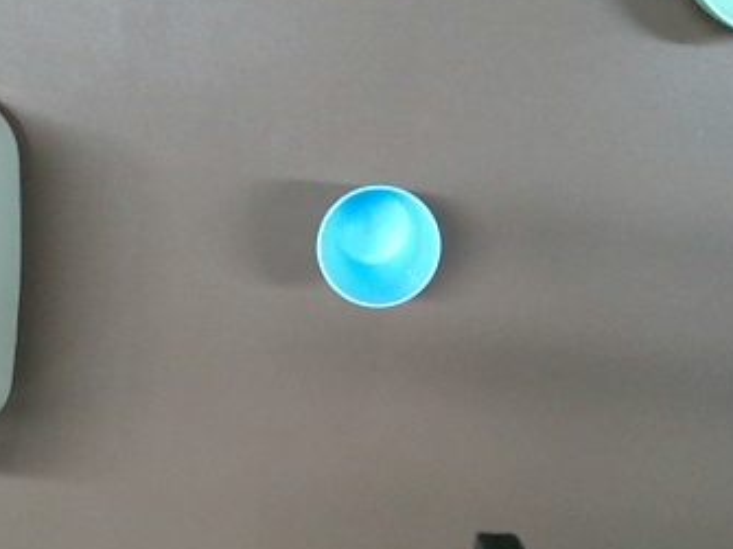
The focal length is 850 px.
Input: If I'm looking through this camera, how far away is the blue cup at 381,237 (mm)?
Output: ~605 mm
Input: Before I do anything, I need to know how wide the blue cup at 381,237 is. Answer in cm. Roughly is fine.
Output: ~8 cm
